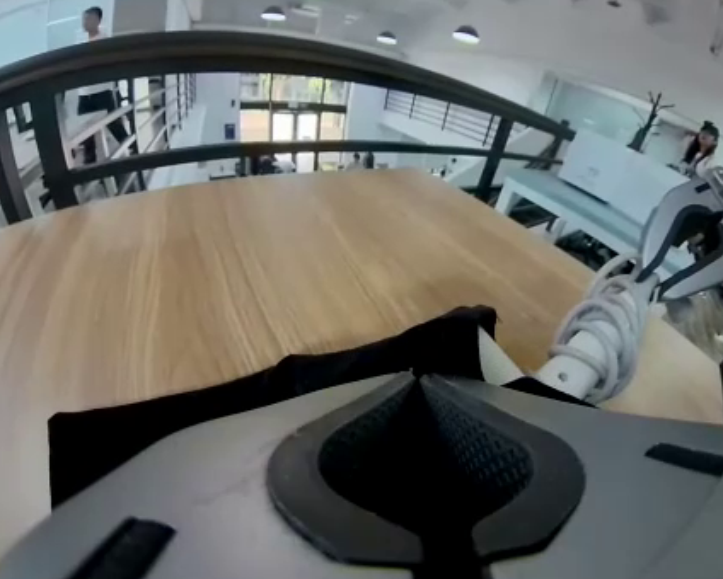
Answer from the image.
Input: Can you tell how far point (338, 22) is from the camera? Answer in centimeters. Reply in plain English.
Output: About 418.1 centimeters.
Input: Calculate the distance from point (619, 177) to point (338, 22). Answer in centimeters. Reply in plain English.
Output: Roughly 696.1 centimeters in a straight line.
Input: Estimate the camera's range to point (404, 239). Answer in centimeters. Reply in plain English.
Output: I'd say 35.7 centimeters.
